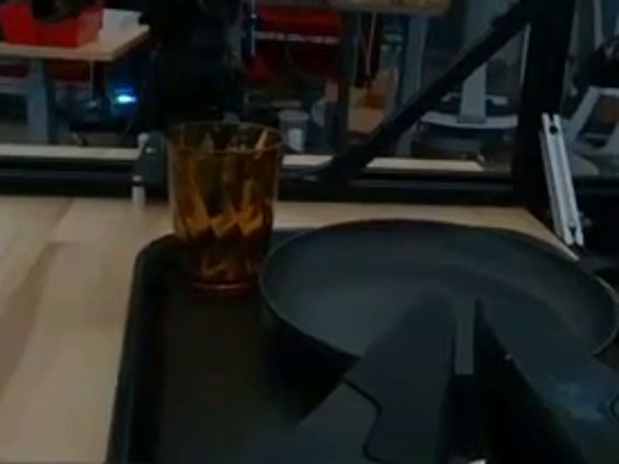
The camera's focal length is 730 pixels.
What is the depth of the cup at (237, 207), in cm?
53.5
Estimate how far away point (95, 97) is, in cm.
302.4
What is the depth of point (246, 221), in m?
0.547
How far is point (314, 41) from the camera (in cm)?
347.9
